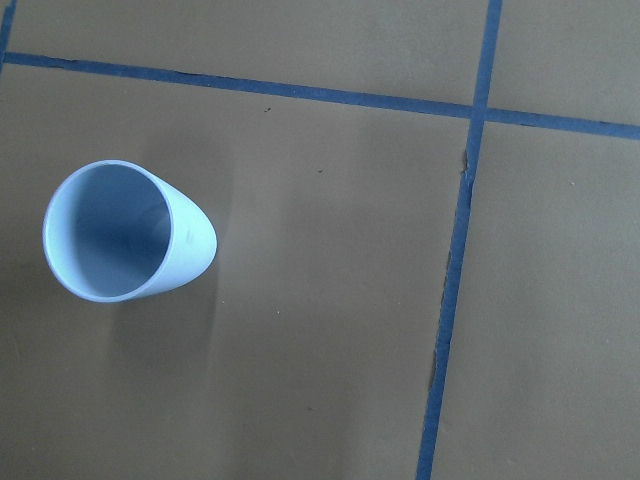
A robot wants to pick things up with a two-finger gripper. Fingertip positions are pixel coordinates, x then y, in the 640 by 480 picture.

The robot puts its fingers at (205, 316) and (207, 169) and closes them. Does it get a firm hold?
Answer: No

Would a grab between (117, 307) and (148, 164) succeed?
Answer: Yes

